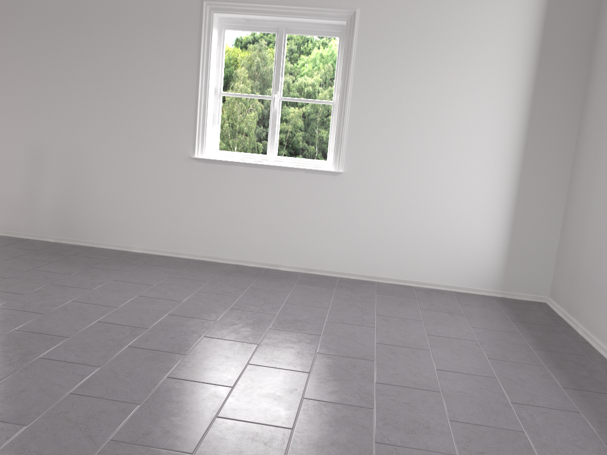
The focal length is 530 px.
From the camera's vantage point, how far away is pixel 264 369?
2.47m

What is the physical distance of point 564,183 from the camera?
396 cm

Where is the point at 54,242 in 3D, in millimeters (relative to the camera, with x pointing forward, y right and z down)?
(4587, -2175, 132)

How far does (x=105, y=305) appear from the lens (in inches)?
123

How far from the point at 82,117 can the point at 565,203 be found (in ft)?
12.9

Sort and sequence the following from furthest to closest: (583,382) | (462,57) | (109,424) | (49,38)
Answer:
(49,38) → (462,57) → (583,382) → (109,424)

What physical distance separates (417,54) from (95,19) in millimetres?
2599

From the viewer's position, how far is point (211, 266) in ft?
14.0

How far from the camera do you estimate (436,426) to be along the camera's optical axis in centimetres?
210

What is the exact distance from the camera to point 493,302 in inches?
156

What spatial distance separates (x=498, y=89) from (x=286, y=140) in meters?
1.70

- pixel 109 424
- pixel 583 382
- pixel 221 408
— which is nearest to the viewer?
pixel 109 424

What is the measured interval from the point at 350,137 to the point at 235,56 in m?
1.20

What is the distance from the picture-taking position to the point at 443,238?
414 centimetres

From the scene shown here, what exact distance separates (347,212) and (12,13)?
323 centimetres

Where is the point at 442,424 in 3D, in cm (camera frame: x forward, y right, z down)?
(212, 56, 79)

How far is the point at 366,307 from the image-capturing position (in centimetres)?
355

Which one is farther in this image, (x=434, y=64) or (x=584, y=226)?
(x=434, y=64)

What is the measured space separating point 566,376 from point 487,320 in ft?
2.70

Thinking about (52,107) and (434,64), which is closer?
(434,64)

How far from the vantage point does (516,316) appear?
3667 millimetres

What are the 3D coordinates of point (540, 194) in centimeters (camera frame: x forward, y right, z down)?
(400, 180, -25)

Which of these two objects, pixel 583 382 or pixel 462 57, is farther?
pixel 462 57
